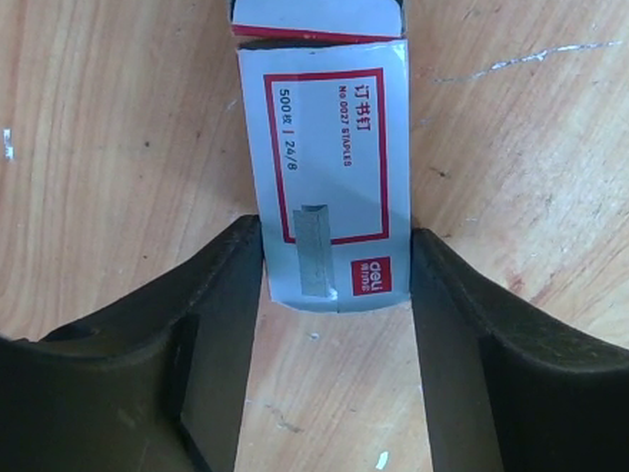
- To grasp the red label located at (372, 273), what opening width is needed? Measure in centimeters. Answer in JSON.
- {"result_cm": 1.0}
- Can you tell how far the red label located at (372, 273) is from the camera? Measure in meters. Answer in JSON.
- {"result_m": 0.141}
